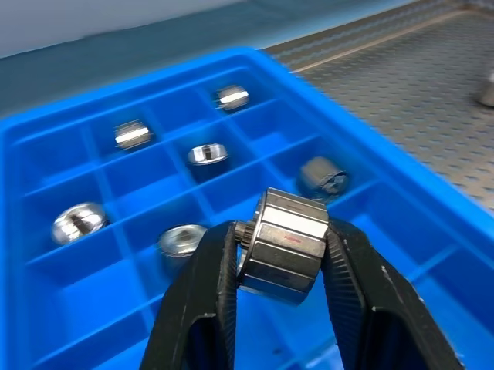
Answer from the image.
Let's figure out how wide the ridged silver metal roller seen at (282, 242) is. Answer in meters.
That'd be about 0.026m.
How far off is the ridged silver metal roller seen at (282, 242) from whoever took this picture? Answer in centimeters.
Roughly 8.6cm.
